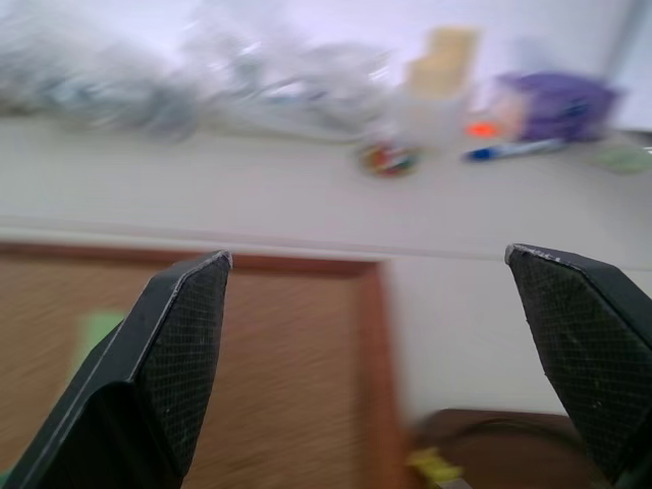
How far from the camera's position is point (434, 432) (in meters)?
0.168

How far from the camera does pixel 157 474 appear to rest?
0.210 ft

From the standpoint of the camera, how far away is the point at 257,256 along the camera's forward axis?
10.07 inches

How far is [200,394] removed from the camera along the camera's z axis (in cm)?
7.7

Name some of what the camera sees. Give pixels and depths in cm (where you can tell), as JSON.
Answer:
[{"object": "yellow pin", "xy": [437, 470], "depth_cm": 15.3}, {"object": "tray", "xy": [489, 448]}]

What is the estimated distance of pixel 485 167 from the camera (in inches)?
16.93

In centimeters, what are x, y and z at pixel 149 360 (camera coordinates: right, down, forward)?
(-2.6, 1.8, 6.0)

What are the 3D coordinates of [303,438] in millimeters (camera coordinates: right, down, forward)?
(-7, 79, 163)

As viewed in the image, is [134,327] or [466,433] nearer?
[134,327]

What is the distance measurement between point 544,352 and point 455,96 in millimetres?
427

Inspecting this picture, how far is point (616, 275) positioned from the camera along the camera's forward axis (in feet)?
0.238

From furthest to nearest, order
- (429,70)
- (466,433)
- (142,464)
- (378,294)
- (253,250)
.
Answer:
(429,70)
(253,250)
(378,294)
(466,433)
(142,464)

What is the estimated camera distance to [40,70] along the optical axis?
0.461 meters

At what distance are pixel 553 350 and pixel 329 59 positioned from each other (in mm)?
433

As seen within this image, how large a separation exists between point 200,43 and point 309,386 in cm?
42.1

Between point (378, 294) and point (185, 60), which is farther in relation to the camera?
point (185, 60)

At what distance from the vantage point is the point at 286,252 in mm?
281

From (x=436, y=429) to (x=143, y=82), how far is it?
46.3cm
